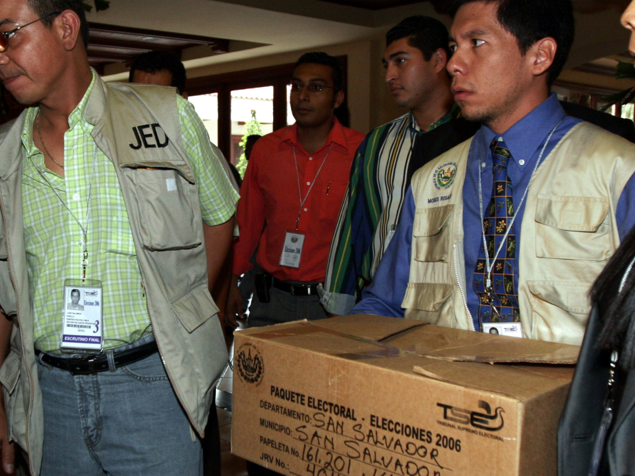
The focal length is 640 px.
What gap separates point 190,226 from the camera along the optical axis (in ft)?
5.35

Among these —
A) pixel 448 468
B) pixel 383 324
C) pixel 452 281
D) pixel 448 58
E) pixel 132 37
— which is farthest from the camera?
pixel 132 37

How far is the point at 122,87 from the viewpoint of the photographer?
172 cm

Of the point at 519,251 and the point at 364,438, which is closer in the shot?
the point at 364,438

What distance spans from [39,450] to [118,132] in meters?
0.76

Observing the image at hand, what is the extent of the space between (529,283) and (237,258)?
2.06 meters

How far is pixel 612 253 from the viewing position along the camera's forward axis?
134cm

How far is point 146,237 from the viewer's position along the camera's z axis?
1514 mm

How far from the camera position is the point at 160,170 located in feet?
5.18

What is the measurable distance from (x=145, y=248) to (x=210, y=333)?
0.90 feet

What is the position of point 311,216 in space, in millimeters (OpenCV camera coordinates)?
(-26, -103, 3081)

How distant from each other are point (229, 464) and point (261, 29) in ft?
20.4

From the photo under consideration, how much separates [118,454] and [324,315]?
1462 mm

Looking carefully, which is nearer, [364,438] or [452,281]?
[364,438]

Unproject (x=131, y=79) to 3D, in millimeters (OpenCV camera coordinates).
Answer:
(-998, -852, 3523)

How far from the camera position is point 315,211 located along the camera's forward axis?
10.1ft

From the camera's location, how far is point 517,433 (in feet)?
2.60

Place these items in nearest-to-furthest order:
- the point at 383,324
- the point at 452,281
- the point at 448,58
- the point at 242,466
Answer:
1. the point at 383,324
2. the point at 452,281
3. the point at 448,58
4. the point at 242,466

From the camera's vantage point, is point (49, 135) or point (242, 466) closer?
point (49, 135)

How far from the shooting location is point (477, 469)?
83 cm

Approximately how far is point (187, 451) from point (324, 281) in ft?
4.01

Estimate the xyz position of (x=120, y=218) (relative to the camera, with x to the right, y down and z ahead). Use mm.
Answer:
(-468, -48, 1570)

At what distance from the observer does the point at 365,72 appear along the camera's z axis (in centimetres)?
832
